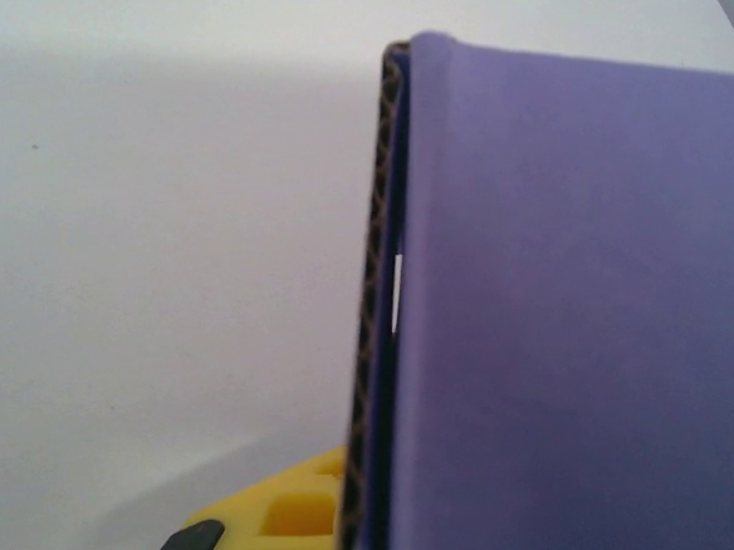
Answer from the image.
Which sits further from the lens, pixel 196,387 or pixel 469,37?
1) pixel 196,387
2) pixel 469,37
2) pixel 469,37
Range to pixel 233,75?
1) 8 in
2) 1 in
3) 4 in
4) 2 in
1) 8 in
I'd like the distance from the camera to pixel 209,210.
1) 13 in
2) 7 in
2) 7 in
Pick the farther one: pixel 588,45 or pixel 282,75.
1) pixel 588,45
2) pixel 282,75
1) pixel 588,45
